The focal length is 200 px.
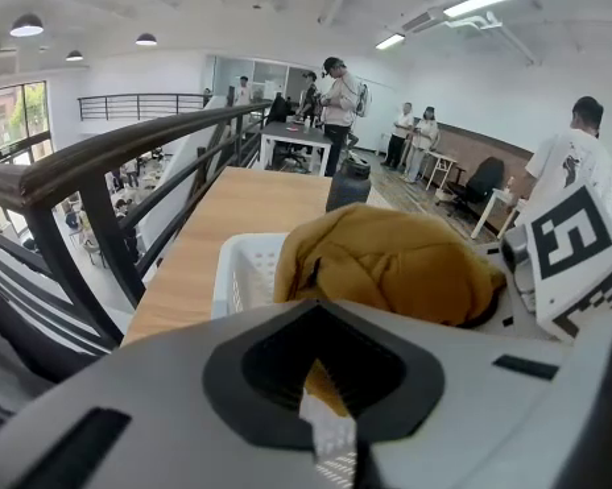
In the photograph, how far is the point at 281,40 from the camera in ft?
11.56

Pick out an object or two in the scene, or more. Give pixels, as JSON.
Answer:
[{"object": "cloth", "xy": [314, 378]}, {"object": "basket", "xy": [242, 265]}, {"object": "black railing", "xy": [92, 175]}]

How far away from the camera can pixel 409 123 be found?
140.71 inches

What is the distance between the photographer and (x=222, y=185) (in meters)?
0.78

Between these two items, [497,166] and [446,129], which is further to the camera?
[446,129]

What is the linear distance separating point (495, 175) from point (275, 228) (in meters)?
3.68

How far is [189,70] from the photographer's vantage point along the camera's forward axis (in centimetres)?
376.0

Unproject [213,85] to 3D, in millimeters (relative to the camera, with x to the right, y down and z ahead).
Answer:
(-2964, -4732, 4531)

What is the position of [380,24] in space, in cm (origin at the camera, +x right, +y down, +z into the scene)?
(173.1, -502.8, 266.4)

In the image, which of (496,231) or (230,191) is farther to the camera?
(496,231)

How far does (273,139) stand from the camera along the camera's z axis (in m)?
1.86

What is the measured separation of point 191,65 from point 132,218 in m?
6.37

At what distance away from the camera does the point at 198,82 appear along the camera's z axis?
4.06 m

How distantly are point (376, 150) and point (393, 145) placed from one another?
138.4 cm

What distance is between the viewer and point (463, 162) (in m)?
2.96

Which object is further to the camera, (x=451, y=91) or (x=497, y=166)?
(x=451, y=91)

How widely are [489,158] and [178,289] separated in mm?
4263

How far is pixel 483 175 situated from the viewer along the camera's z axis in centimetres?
249.5
